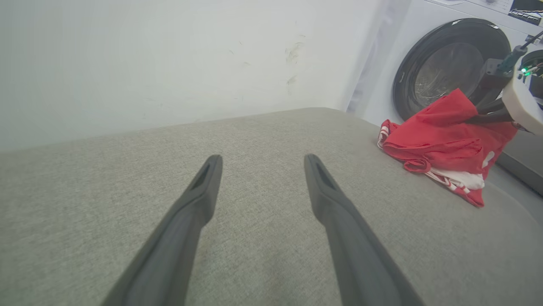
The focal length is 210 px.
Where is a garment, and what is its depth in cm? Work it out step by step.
Position in the image: (449, 149)
Edge pixels: (427, 175), (467, 98)
Span in pixels = sqrt((467 - 427)^2 + (175 - 98)^2) = 87 px
Real span: about 13.2 cm
Distance from the camera = focal length * real span / span in pixels = 210 * 13.2 / 87 = 31.9 cm
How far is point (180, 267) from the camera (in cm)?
6.3
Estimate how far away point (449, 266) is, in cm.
18.9
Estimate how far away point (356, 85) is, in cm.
106.9
